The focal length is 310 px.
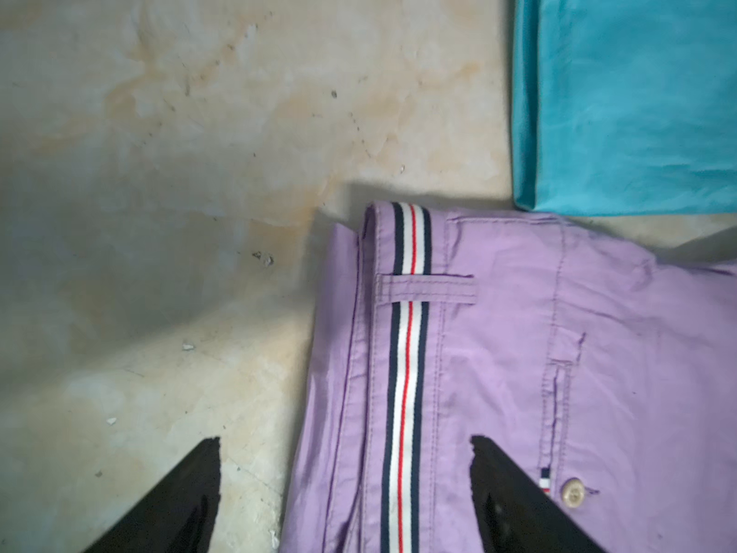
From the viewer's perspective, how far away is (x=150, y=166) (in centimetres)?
14.3

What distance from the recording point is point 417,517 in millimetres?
152

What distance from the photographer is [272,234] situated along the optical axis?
6.14 inches

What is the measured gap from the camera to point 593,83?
7.06 inches

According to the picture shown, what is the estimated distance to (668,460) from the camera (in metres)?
0.195

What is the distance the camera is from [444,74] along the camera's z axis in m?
0.178

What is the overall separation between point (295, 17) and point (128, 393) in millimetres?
194

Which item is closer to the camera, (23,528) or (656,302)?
(23,528)

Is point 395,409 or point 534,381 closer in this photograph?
point 395,409

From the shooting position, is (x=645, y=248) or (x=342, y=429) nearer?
(x=342, y=429)

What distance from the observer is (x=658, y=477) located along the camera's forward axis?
19.3 centimetres

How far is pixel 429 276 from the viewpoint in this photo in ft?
0.486

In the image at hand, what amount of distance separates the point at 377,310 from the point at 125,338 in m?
0.119

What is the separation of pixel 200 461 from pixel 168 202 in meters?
0.115

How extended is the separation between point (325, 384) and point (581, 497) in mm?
156

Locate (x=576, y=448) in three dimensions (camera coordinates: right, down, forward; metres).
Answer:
(0.114, 0.088, 0.176)

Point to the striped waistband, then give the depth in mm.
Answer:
[404, 358], 147 mm

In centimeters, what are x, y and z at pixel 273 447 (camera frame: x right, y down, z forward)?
(-4.9, 8.2, 15.6)
